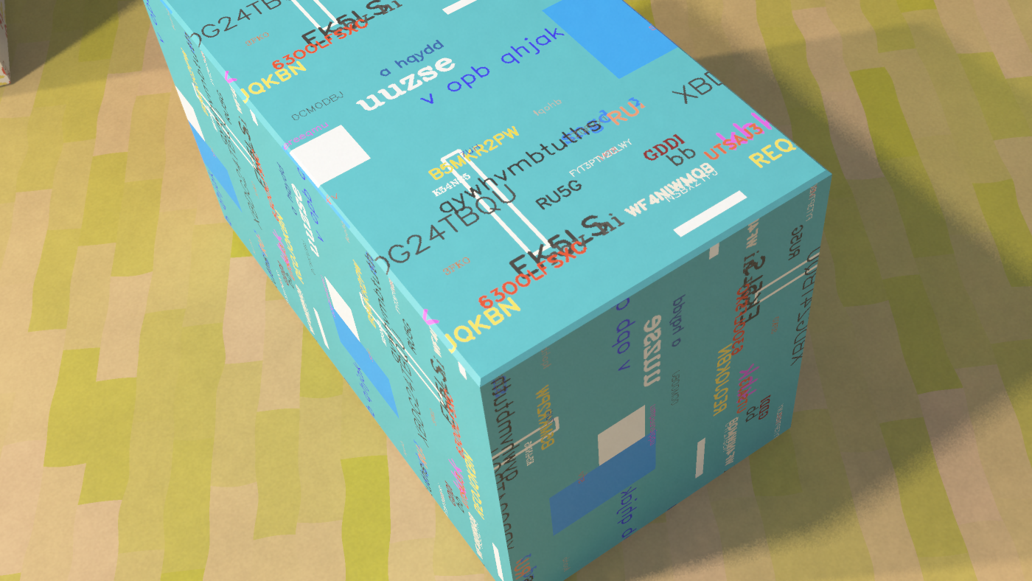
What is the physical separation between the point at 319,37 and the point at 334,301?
0.170ft

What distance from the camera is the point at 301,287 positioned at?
287 mm

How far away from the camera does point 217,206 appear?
335 millimetres

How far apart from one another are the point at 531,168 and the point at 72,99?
0.622ft

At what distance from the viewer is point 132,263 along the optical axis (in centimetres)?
32.6

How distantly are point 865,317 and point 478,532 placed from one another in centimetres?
10.5

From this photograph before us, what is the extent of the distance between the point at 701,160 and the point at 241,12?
9.6 centimetres

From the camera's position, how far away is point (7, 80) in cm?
36.8

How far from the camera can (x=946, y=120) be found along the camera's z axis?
0.335m

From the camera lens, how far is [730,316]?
232 millimetres

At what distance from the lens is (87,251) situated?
329mm

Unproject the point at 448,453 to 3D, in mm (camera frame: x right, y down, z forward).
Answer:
(-12, 30, 242)

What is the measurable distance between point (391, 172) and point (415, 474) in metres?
0.082

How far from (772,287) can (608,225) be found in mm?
37

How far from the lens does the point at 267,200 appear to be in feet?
0.888

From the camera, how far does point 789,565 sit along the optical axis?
263 mm

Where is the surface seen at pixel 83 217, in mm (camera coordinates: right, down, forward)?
(-110, -19, 336)

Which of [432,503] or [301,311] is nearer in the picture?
[432,503]

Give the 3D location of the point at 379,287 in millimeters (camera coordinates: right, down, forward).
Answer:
(-23, 0, 223)

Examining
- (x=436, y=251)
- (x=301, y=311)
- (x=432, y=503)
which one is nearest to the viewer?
(x=436, y=251)

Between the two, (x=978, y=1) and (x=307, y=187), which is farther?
(x=978, y=1)

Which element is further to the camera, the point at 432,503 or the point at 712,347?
the point at 432,503

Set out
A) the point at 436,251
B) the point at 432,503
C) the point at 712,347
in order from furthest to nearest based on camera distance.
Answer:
the point at 432,503 > the point at 712,347 > the point at 436,251
